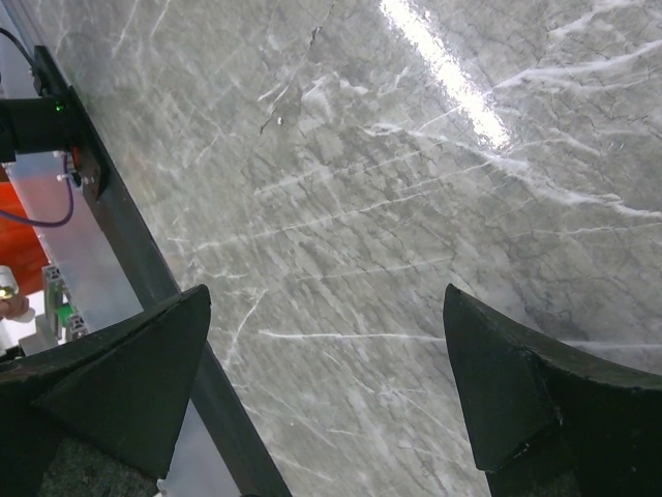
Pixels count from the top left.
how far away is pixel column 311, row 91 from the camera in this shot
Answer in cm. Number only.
22.0
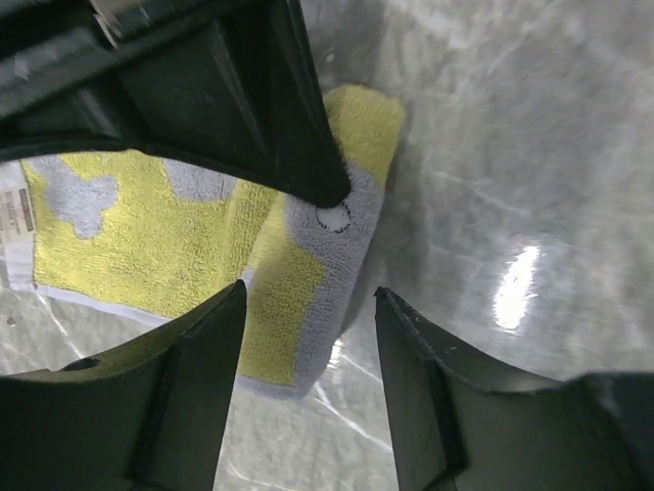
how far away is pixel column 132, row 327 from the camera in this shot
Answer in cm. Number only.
23.6
